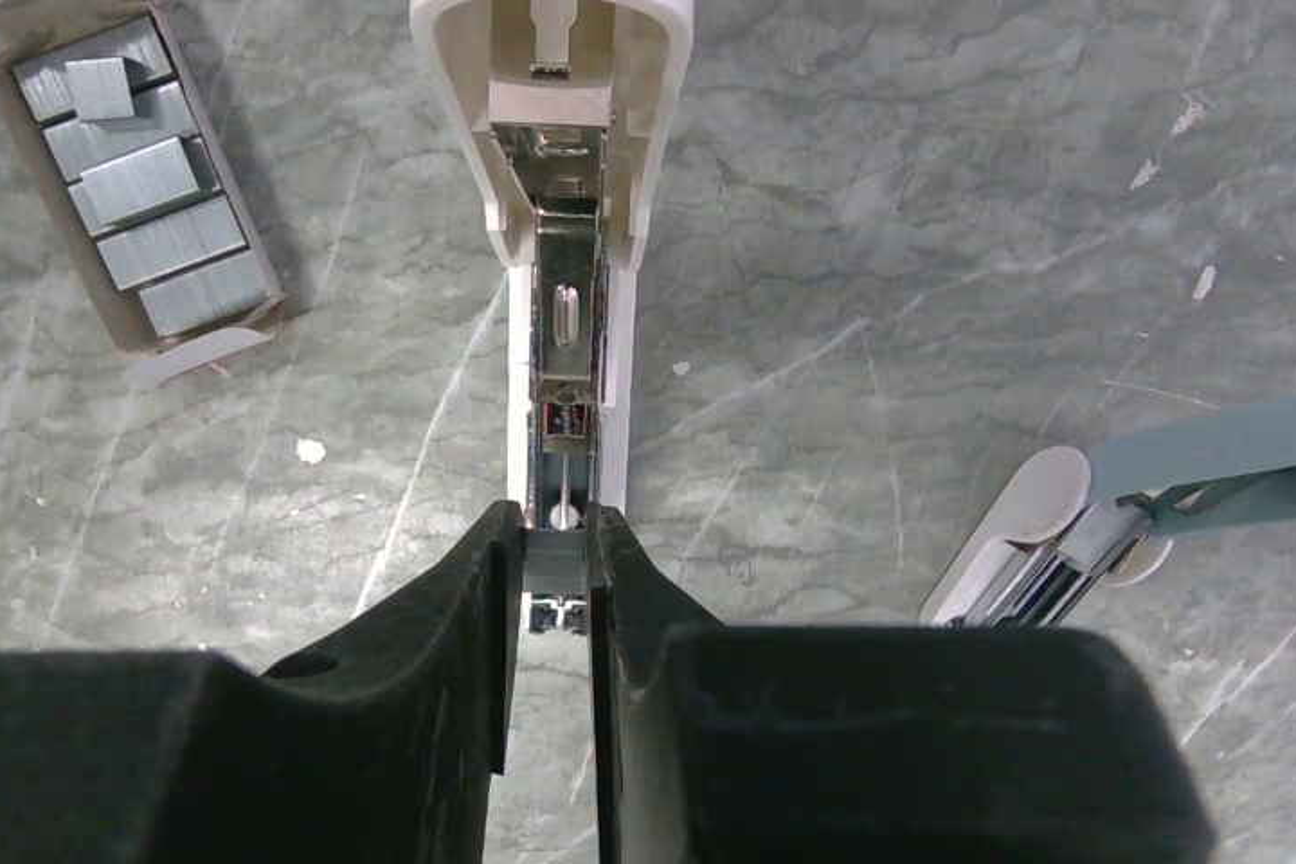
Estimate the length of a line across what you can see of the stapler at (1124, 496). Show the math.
Physical size ~ 3.2 cm
Endpoints: (1103, 442), (1153, 571)
Apparent size = sqrt((1153 - 1103)**2 + (571 - 442)**2) = 138 px
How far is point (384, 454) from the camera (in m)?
0.20
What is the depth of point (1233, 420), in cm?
15.4
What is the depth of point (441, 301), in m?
0.19
